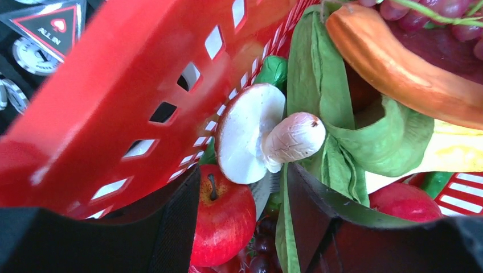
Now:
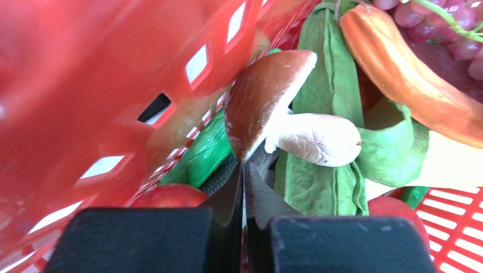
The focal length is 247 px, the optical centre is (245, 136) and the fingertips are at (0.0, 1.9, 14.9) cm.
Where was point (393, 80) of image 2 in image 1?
[380, 76]
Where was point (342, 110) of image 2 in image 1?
[329, 110]
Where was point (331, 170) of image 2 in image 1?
[319, 166]
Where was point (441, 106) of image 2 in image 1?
[433, 96]
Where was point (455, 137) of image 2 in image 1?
[460, 123]
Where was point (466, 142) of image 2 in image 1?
[473, 126]
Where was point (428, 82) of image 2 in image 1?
[415, 74]
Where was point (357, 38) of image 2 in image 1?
[342, 39]
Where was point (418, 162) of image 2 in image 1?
[416, 152]
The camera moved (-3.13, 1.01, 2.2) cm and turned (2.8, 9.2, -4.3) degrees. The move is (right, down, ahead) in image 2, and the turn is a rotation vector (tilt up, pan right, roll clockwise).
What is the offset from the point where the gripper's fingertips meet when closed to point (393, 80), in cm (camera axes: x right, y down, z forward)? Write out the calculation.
Same point in image 1: (380, 76)
Lens distortion: small
Corrected for the turn = (380, 76) rotated by (-2.8, -9.2, 4.3) degrees = (335, 100)
Disparity in x = 335 − 393 = -58 px
Pixels from centre = 335 − 245 = 90 px
Depth = (focal length × move right − pixels from centre × move ahead) / disparity = (247 × (-3.13) − 90 × 2.2) / (-58) = (-773.11 − 198) / (-58) = -971.11 / (-58) = 16.7 cm
Right of the camera = (x − centre x) × depth / focal length = (393 − 245) × 16.7 / 247 = 10.0 cm
Down from the camera = (y − centre y) × depth / focal length = (80 − 136) × 16.7 / 247 = -3.8 cm
From the fingertips = (right, down, depth) − fingertips = (10.0, -3.8, 16.7) − (0.0, 1.9, 14.9) = (10.0, -5.7, 1.8) cm
Between the fingers? no
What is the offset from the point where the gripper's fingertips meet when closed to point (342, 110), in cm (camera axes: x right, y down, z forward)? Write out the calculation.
Same point in image 1: (329, 110)
Lens distortion: small
Corrected for the turn = (329, 110) rotated by (-2.8, -9.2, 4.3) degrees = (288, 128)
Disparity in x = 288 − 342 = -54 px
Pixels from centre = 288 − 245 = 43 px
Depth = (focal length × move right − pixels from centre × move ahead) / disparity = (247 × (-3.13) − 43 × 2.2) / (-54) = (-773.11 − 94.6) / (-54) = -867.71 / (-54) = 16.1 cm
Right of the camera = (x − centre x) × depth / focal length = (342 − 245) × 16.1 / 247 = 6.3 cm
Down from the camera = (y − centre y) × depth / focal length = (110 − 136) × 16.1 / 247 = -1.7 cm
From the fingertips = (right, down, depth) − fingertips = (6.3, -1.7, 16.1) − (0.0, 1.9, 14.9) = (6.3, -3.6, 1.2) cm
Between the fingers? no
